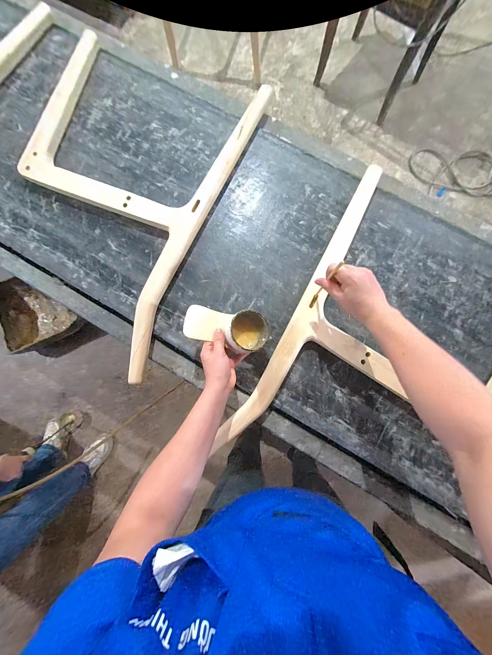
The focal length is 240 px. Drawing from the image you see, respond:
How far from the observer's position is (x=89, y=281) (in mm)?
592

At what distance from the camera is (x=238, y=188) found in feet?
1.992

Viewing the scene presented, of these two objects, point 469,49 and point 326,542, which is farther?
point 469,49

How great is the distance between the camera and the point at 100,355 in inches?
52.63

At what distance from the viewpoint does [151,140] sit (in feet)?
2.078

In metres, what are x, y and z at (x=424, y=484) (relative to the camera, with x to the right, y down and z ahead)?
(0.378, 0.332, 0.516)

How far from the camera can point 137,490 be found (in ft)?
1.115

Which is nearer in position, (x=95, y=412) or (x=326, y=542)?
(x=326, y=542)

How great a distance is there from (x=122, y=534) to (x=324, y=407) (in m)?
0.417

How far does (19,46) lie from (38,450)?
52.33 inches

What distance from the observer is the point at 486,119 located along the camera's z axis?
4.342ft

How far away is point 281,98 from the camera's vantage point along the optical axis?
1.407m

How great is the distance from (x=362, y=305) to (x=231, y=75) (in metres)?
1.803

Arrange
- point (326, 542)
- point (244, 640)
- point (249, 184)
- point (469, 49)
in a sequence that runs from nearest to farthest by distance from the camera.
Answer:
1. point (244, 640)
2. point (326, 542)
3. point (249, 184)
4. point (469, 49)

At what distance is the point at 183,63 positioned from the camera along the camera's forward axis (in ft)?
4.871

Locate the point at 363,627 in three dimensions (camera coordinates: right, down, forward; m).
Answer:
(0.083, 0.212, 0.172)

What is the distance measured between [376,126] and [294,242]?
1.311m

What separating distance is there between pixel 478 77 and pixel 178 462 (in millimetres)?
2295

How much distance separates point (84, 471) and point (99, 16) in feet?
8.161

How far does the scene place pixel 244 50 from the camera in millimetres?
1428

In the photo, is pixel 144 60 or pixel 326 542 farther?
pixel 144 60

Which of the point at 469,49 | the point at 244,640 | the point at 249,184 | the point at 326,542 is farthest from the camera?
the point at 469,49

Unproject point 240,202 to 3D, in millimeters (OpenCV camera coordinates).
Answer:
(-14, -309, 604)
